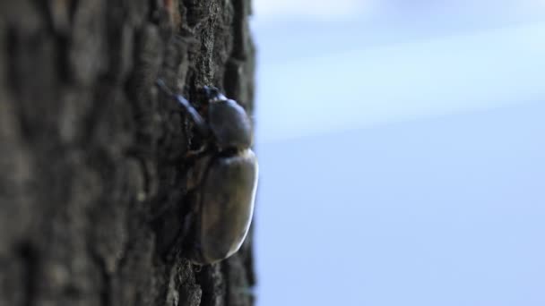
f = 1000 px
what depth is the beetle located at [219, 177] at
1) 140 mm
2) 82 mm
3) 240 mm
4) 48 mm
3)

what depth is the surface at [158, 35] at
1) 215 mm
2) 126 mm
1)

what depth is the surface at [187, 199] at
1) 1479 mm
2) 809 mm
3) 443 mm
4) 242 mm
4)

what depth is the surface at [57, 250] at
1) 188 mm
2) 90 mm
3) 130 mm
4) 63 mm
1)

